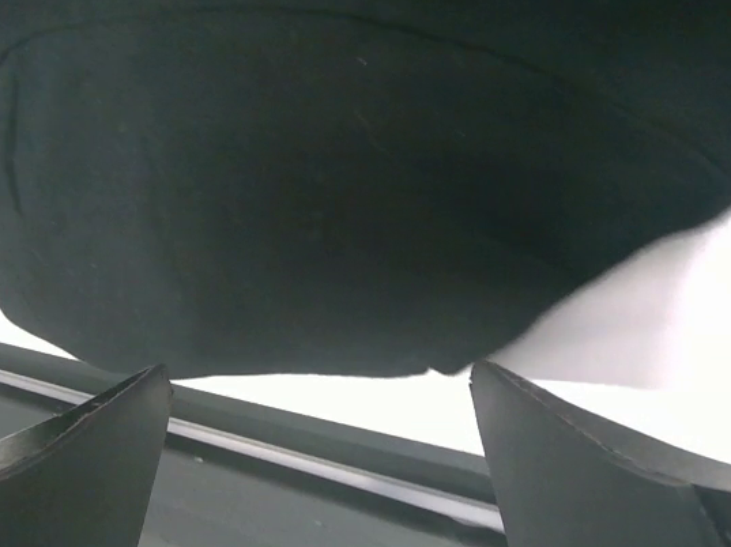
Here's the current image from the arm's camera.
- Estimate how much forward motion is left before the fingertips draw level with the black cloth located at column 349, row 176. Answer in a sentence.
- The forward distance from the fingertips along the gripper's pointing direction to the black cloth located at column 349, row 176 is 1.2 in.
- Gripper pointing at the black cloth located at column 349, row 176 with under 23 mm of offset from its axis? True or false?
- false
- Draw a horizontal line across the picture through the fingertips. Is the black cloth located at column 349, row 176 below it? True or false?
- False.
